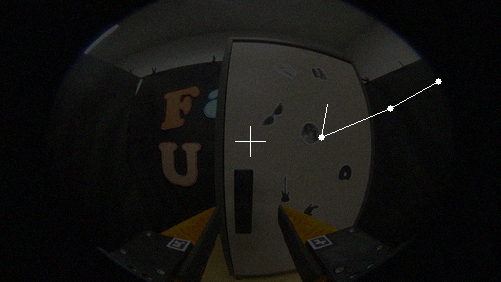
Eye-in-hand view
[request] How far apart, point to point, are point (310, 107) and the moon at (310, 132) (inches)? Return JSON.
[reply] {"estimate_in": 2.3}
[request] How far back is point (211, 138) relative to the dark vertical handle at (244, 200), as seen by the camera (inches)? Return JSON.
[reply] {"estimate_in": 19.3}
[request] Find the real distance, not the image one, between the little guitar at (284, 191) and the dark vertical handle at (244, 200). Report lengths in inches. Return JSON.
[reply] {"estimate_in": 3.0}
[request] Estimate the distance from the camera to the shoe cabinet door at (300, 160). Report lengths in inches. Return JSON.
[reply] {"estimate_in": 9.4}
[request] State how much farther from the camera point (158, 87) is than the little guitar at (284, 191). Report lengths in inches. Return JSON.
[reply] {"estimate_in": 22.7}
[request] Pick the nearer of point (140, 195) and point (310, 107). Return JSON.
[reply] {"estimate": "point (310, 107)"}
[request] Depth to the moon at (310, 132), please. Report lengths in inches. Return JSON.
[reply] {"estimate_in": 9.6}
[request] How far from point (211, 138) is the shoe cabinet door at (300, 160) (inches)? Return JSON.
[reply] {"estimate_in": 22.5}
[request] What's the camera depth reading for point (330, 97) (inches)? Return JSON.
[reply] {"estimate_in": 9.9}
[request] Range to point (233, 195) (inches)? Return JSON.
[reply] {"estimate_in": 9.3}
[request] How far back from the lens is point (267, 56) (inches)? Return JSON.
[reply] {"estimate_in": 10.1}
